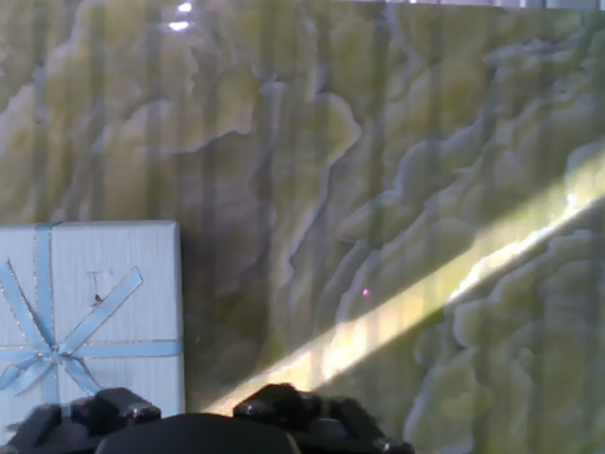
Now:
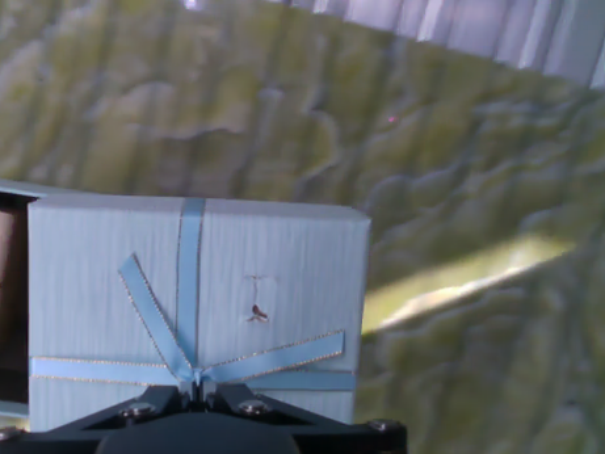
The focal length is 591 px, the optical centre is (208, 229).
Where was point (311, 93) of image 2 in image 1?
[314, 77]
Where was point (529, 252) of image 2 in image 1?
[583, 190]
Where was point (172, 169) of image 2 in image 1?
[190, 184]
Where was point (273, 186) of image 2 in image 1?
[297, 179]
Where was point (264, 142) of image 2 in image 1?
[277, 136]
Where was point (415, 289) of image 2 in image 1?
[477, 253]
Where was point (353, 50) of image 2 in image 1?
[345, 27]
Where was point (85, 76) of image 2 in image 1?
[84, 110]
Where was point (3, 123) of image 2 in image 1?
[11, 174]
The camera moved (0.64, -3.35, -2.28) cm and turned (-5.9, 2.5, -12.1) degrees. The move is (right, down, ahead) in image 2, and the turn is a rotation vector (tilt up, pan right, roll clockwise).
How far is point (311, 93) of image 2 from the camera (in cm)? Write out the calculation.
Same point in image 1: (314, 77)
Lens distortion: small
Without the rotation = (314, 77) rotated by (5.9, -2.5, 12.1) degrees = (327, 36)
Parallax in y = 36 - 93 = -57 px
Pixels from centre = 36 - 229 = -193 px
Depth = (focal length × move down - pixels from centre × move ahead) / parallax = (591 × (-3.35) - (-193) × (-2.28)) / (-57) = (-1979.85 - 440.04) / (-57) = -2419.89 / (-57) = 42.5 cm
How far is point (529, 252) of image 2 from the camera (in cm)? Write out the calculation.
Same point in image 1: (583, 190)
Lens distortion: small
Without the rotation = (583, 190) rotated by (5.9, -2.5, 12.1) degrees = (556, 206)
Parallax in y = 206 - 252 = -46 px
Pixels from centre = 206 - 229 = -23 px
Depth = (focal length × move down - pixels from centre × move ahead) / parallax = (591 × (-3.35) - (-23) × (-2.28)) / (-46) = (-1979.85 - 52.44) / (-46) = -2032.29 / (-46) = 44.2 cm
